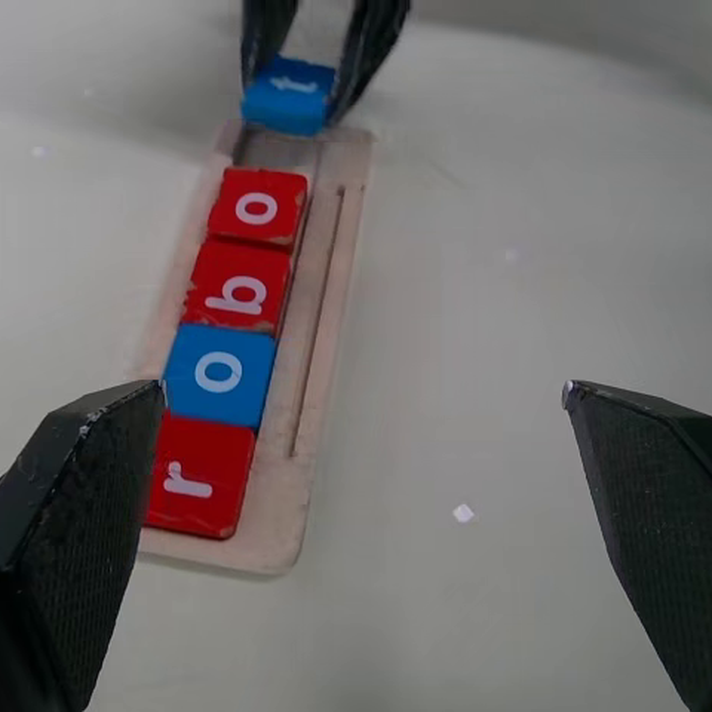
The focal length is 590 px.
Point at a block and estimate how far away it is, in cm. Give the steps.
Location: (218, 370)
Edge pixels: (166, 366), (267, 383)
Span in pixels = sqrt((267 - 166)^2 + (383 - 366)^2) = 102 px
Actual span: about 3.1 cm
Distance from the camera = focal length * actual span / span in pixels = 590 * 3.1 / 102 = 17.9 cm
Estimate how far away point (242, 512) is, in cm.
16.7
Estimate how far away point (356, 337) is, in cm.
19.6
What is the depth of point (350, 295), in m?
0.203
